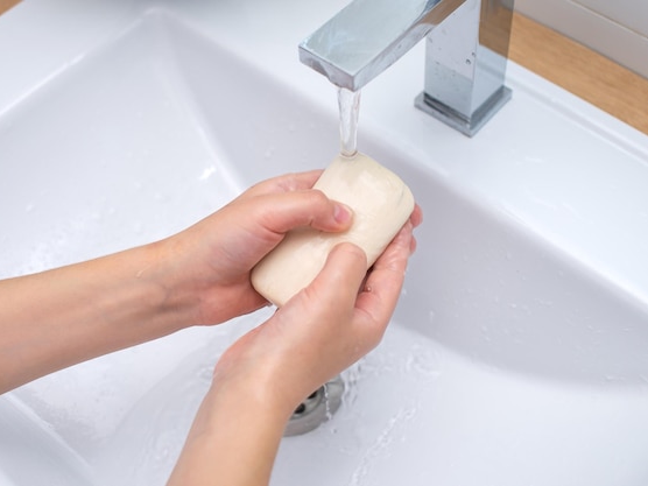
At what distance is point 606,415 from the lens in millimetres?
539

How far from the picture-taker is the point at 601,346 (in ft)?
1.77

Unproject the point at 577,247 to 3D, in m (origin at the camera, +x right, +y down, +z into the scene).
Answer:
(0.17, 0.00, 0.53)

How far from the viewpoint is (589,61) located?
0.63 meters

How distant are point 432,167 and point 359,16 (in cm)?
16

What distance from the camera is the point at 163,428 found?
617 millimetres

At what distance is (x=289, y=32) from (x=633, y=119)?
295 millimetres

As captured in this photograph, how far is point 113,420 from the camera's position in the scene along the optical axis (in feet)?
2.02

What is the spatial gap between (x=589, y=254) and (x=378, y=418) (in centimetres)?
21

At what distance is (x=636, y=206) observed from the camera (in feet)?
1.80

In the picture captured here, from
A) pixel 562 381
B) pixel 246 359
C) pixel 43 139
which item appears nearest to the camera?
pixel 246 359

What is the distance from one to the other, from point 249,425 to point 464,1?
0.30 m

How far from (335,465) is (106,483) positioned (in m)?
0.17

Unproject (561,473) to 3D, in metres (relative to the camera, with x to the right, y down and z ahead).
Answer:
(0.16, 0.16, 0.53)

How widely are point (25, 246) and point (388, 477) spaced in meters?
0.36

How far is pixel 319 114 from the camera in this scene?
2.09 feet

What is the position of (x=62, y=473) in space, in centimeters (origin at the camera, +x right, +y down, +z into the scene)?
(-19, 16, 55)

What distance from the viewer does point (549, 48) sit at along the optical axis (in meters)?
0.65

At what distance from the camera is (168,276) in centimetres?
57

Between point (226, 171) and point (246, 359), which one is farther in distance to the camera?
point (226, 171)

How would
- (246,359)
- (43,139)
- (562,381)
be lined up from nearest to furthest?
(246,359), (562,381), (43,139)

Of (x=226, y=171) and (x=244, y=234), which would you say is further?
(x=226, y=171)
